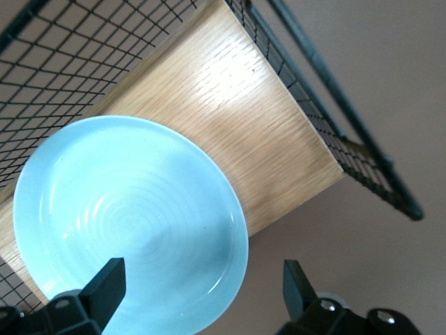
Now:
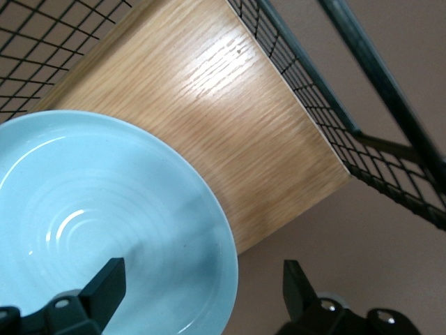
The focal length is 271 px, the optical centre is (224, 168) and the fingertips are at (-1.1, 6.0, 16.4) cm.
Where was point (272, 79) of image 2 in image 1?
[280, 92]
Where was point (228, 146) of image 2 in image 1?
[243, 147]
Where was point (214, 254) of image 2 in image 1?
[228, 237]
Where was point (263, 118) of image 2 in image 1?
[272, 124]
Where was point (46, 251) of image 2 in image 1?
[91, 229]
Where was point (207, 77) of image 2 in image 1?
[227, 90]
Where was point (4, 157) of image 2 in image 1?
[63, 151]
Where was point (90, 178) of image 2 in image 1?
[130, 170]
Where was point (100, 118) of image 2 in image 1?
[141, 122]
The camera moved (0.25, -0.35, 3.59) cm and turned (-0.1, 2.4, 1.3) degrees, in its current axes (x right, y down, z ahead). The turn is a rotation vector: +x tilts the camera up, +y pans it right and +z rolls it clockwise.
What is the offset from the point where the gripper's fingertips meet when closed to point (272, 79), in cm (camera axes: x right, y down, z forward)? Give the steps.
In image 1: (280, 92)
Lens distortion: small
Without the rotation = (280, 92) rotated by (0.1, -2.4, -1.3) degrees = (267, 91)
Parallax in y = 91 - 79 = 12 px
Pixels from centre = 91 - 168 = -77 px
Depth = (focal length × move down - pixels from centre × move ahead) / parallax = (271 × (-0.35) - (-77) × 3.59) / 12 = (-94.85 - (-276.43)) / 12 = 181.58 / 12 = 15.1 cm
Right of the camera = (x - centre x) × depth / focal length = (272 - 224) × 15.1 / 271 = 2.7 cm
Down from the camera = (y - centre y) × depth / focal length = (79 - 168) × 15.1 / 271 = -5.0 cm
Offset = (right, down, depth) - fingertips = (2.7, -5.0, 15.1) - (-1.1, 6.0, 16.4) = (3.8, -11.0, -1.3) cm
Between the fingers? no
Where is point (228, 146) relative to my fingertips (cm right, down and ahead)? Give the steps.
In image 1: (243, 147)
Lens distortion: small
Without the rotation = (243, 147) rotated by (0.1, -2.4, -1.3) degrees = (231, 146)
Parallax in x = 231 - 228 = 3 px, too small to triangulate
Depth ≈ 16.0 cm
Right of the camera = (x - centre x) × depth / focal length = (228 - 224) × 16.0 / 271 = 0.2 cm
Down from the camera = (y - centre y) × depth / focal length = (146 - 168) × 16.0 / 271 = -1.3 cm
Offset = (right, down, depth) - fingertips = (0.2, -1.3, 16.0) - (-1.1, 6.0, 16.4) = (1.3, -7.3, -0.4) cm
Between the fingers? no
